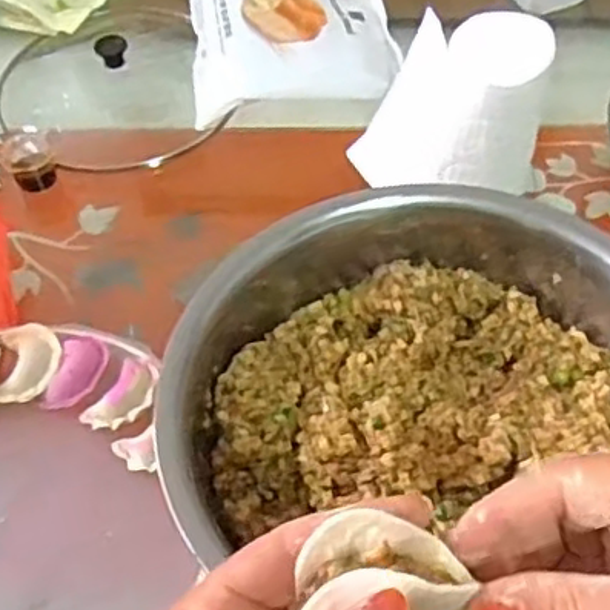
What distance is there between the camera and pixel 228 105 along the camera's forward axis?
0.681m

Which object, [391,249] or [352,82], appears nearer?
[391,249]

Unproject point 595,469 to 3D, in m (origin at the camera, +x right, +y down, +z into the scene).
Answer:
(0.087, 0.049, 0.253)

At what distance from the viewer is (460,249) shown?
55.0cm

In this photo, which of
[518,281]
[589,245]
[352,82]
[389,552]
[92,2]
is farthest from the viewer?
[92,2]

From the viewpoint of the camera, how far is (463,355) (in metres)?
0.516

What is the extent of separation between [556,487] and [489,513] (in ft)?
0.073

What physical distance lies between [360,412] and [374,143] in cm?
27.8

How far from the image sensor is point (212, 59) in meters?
0.684

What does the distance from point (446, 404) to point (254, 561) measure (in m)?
0.227

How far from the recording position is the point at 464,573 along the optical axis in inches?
10.34

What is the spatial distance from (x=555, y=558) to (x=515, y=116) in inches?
13.77

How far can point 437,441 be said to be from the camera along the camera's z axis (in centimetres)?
45.6

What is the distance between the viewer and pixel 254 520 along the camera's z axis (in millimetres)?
444

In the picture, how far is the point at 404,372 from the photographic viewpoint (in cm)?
48.4

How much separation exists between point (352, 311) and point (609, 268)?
15.1 cm

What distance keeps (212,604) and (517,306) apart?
0.319 meters

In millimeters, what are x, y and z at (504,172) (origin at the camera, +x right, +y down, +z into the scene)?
(137, -90, 585)

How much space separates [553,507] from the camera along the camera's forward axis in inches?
10.15

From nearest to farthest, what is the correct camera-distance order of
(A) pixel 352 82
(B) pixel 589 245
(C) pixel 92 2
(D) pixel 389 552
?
(D) pixel 389 552, (B) pixel 589 245, (A) pixel 352 82, (C) pixel 92 2

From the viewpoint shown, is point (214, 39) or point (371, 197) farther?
point (214, 39)

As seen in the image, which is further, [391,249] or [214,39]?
[214,39]

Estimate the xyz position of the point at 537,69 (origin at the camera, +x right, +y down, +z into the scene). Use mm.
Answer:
(148, -150, 547)
